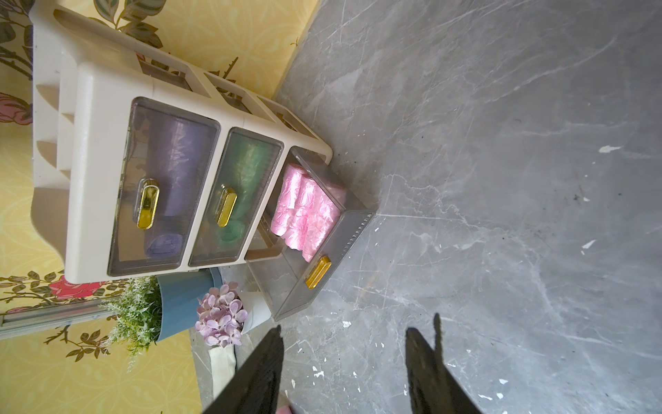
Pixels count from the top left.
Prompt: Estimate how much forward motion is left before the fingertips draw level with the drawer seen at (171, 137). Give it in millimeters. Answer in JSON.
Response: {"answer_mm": 156}

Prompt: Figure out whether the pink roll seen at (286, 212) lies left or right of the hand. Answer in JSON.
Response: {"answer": "left"}

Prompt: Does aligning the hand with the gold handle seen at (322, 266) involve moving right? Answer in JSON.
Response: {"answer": false}

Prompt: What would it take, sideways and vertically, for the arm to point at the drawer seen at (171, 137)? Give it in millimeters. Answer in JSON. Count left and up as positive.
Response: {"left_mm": 156, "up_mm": 47}

